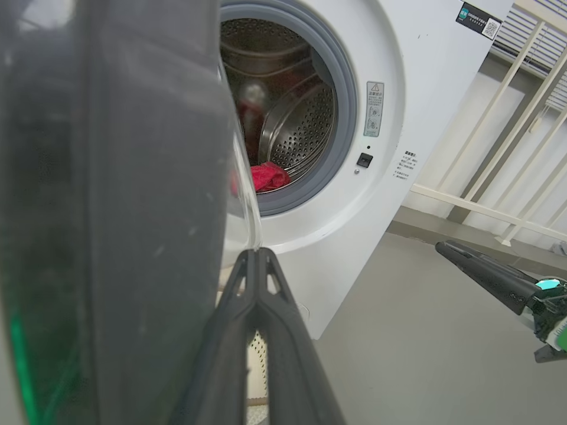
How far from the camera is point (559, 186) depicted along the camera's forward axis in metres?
1.35

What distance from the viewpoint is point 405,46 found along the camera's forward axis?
384mm

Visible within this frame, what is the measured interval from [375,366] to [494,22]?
671 mm

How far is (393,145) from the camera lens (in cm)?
45.6

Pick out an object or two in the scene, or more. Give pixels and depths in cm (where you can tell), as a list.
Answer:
- pale railing (525, 113): 116.7 cm
- door (112, 206)

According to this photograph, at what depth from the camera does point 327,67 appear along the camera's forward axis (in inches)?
16.11

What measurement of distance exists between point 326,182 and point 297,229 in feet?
0.33

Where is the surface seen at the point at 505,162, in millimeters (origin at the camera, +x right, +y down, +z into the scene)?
(968, -218, 1297)

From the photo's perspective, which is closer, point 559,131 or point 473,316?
point 473,316

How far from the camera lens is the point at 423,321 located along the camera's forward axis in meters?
0.86

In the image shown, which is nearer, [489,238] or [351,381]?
[351,381]

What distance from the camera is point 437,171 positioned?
4.463ft

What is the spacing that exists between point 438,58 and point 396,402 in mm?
636

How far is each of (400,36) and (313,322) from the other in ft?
1.76

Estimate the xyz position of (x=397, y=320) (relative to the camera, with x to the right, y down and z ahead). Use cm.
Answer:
(31.4, 30.1, 82.8)

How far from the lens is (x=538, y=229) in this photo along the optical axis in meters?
1.46

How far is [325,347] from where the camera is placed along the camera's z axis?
26.11 inches

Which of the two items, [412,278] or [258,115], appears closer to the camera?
[258,115]
